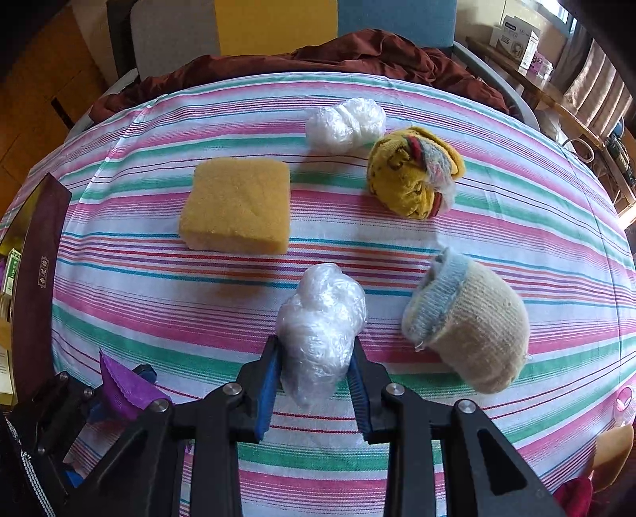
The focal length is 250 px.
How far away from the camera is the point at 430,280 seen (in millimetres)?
115

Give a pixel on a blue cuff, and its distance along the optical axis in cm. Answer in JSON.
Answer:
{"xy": [448, 290], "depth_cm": 10.0}

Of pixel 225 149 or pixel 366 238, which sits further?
pixel 225 149

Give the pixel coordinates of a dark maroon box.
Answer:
(36,278)

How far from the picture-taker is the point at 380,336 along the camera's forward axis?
0.422 feet

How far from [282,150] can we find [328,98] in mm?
101

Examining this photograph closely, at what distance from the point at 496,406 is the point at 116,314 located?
26.6 cm

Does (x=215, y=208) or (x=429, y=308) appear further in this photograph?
(x=215, y=208)

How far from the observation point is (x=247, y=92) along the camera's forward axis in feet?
0.72

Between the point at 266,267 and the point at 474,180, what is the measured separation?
190 millimetres

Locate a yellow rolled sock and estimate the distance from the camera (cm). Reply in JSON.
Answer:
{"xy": [415, 173], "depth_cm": 11.4}

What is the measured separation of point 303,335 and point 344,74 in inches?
12.82

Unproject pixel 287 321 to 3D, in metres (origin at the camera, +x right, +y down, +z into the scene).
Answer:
(-0.011, 0.019, 0.105)

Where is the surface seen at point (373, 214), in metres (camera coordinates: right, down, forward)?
(0.041, -0.043, 0.157)

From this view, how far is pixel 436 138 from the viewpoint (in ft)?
0.42

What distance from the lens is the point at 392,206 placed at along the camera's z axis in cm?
13.9

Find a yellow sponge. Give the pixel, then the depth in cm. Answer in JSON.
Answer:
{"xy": [236, 211], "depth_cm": 12.1}

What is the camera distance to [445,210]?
143 mm

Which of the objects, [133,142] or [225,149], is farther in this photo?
[133,142]

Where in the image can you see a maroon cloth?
(357, 51)

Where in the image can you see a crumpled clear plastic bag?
[322,330]

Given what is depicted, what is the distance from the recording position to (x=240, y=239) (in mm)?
122

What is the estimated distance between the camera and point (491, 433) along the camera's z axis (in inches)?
1.93
